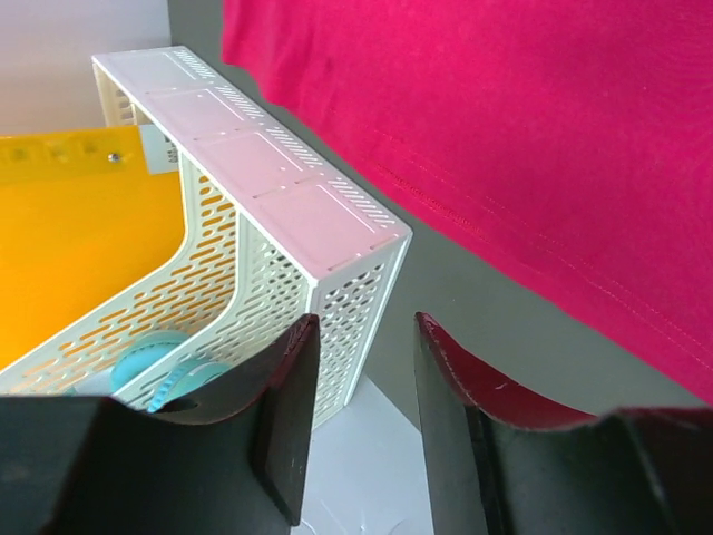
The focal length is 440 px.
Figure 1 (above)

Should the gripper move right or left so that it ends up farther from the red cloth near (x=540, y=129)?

Left

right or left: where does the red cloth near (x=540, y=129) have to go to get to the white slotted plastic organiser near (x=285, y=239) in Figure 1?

Left

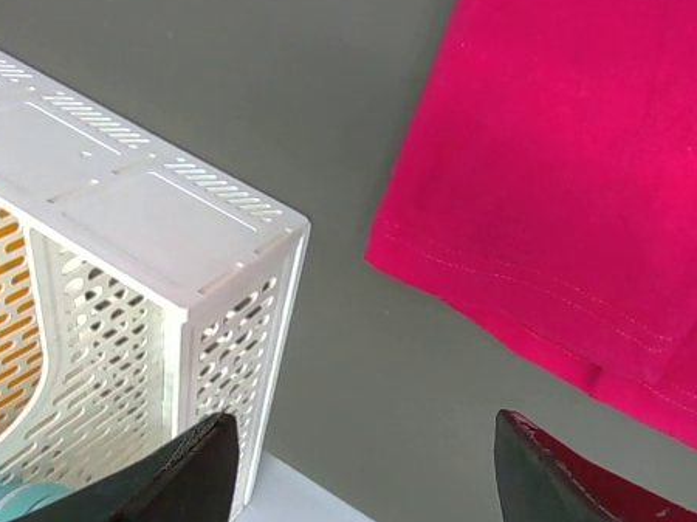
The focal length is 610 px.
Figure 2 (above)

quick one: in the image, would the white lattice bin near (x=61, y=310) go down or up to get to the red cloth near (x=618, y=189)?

Up

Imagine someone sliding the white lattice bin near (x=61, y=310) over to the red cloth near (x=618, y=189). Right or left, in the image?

Right

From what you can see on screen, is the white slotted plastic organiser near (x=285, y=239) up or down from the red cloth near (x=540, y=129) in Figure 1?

Down

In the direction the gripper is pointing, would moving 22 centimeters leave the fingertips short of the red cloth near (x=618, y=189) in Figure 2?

No

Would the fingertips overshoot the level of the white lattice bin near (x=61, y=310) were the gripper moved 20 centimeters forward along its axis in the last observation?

Yes

